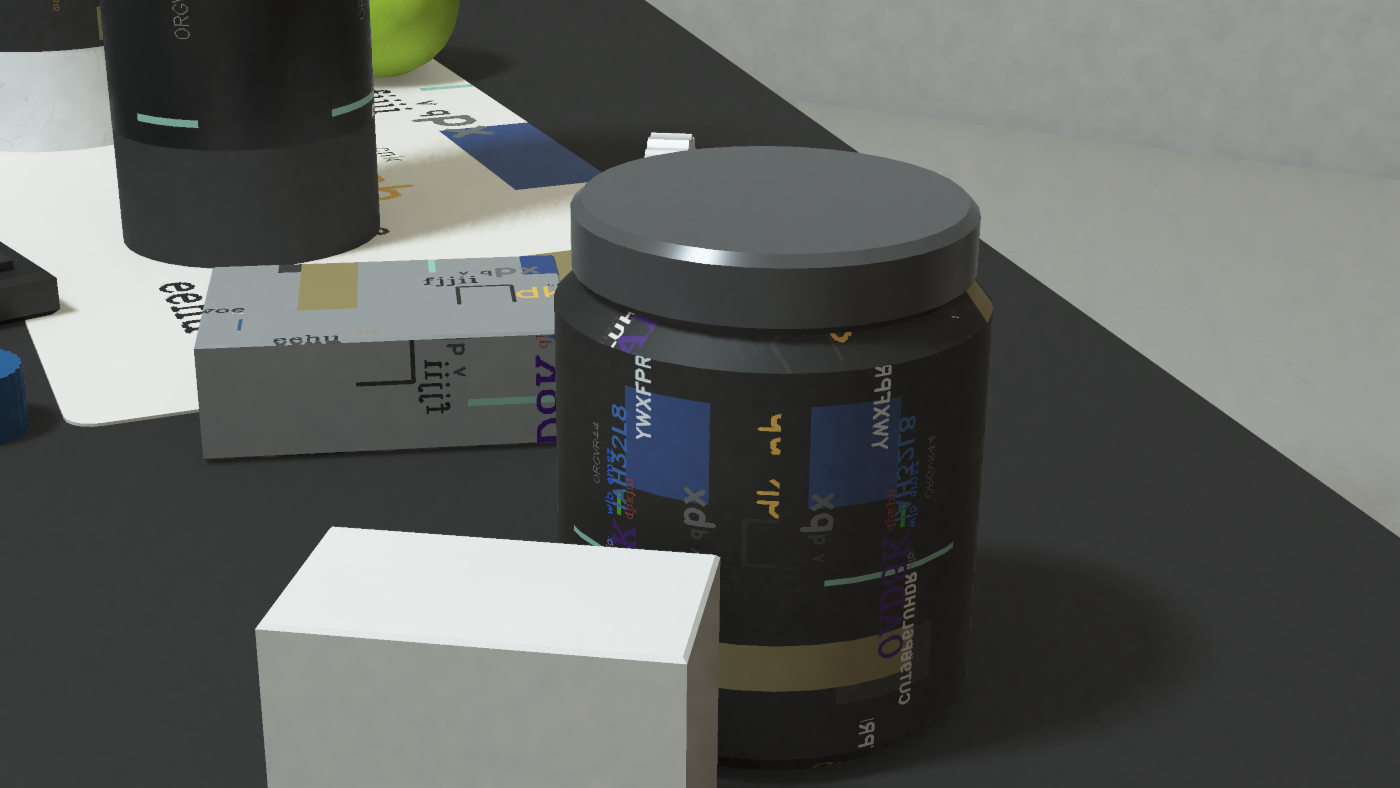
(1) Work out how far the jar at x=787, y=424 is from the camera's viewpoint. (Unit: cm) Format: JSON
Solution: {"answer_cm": 35.3}
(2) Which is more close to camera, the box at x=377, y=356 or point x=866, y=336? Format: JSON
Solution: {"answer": "point x=866, y=336"}
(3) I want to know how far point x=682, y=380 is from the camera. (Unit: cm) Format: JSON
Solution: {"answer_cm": 35.4}
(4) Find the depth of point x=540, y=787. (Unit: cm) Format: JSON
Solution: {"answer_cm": 32.7}
